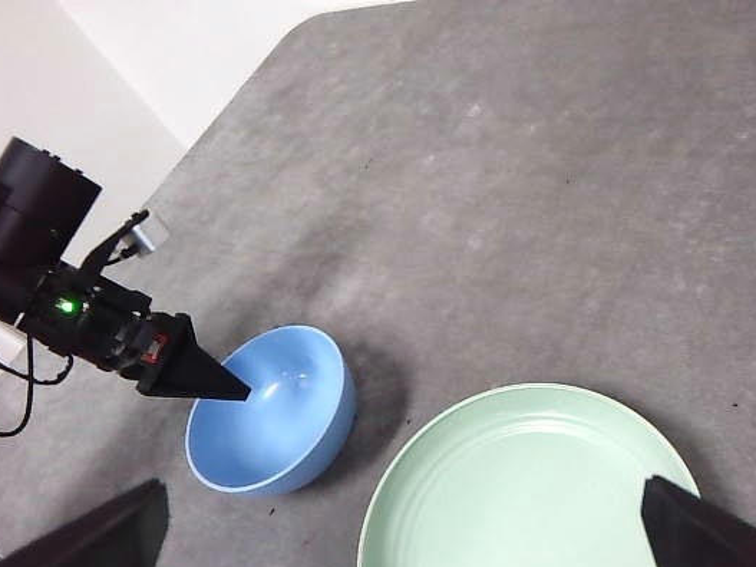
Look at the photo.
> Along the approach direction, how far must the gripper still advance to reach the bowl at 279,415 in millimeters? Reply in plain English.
360 mm forward.
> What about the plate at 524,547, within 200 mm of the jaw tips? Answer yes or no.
No
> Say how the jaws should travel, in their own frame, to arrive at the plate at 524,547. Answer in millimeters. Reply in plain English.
The gripper should go 70 mm right, 177 mm down and 206 mm forward.
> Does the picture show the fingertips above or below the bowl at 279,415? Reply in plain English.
In the picture, the fingertips are below the bowl at 279,415.
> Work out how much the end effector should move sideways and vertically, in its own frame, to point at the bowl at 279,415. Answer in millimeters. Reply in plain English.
The alignment correction needed for the bowl at 279,415 in the end effector's frame is 101 mm left and 171 mm down.
